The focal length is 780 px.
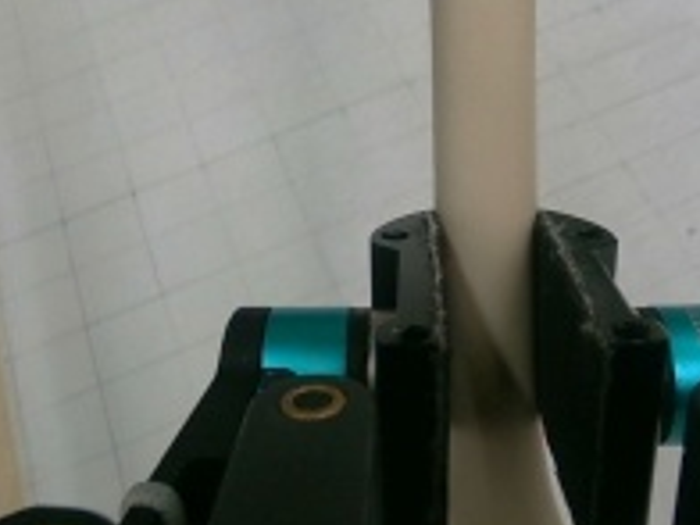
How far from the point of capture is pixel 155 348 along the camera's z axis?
228mm

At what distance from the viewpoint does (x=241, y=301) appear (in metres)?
0.23

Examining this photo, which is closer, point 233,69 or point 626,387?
point 626,387

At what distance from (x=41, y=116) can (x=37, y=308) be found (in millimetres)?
74

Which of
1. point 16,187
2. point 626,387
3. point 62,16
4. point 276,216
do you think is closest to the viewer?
point 626,387

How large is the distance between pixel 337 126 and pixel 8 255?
11.0cm

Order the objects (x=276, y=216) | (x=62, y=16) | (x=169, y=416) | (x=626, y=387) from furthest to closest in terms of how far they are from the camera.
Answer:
1. (x=62, y=16)
2. (x=276, y=216)
3. (x=169, y=416)
4. (x=626, y=387)

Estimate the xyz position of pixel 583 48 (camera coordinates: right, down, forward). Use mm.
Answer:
(78, -71, 250)

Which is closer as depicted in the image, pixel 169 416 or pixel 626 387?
pixel 626 387

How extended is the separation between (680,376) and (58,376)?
0.639 feet

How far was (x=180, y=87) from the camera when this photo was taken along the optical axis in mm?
270

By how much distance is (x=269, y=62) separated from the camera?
0.27 m

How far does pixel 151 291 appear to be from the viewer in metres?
0.24

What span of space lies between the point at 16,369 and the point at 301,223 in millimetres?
93

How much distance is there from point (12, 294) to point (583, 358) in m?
0.21

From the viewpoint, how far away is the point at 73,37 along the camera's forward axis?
0.29m

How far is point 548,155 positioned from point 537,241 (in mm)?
152

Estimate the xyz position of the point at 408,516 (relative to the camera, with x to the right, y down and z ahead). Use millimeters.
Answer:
(6, 25, 76)

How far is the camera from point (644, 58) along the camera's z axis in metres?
0.24

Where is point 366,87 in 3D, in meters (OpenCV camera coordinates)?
(0.006, -0.058, 0.257)

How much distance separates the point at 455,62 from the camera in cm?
8.6

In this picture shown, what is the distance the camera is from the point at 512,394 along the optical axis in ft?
0.32
